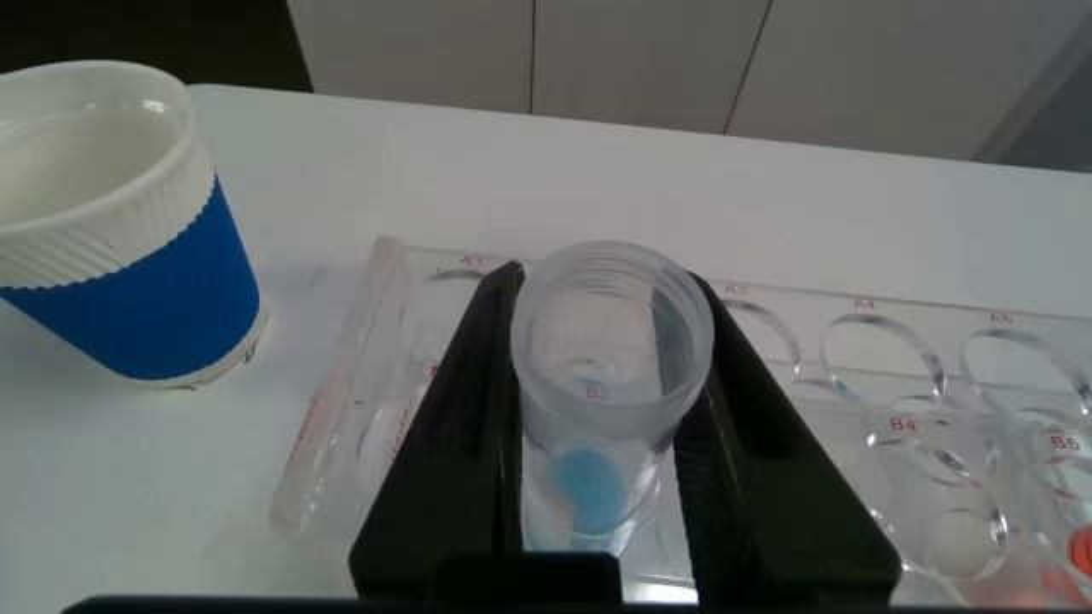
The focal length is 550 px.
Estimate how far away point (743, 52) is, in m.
0.97
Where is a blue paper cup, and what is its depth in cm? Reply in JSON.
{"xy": [118, 222], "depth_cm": 13.9}
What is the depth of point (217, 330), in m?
0.19
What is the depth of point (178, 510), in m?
0.18
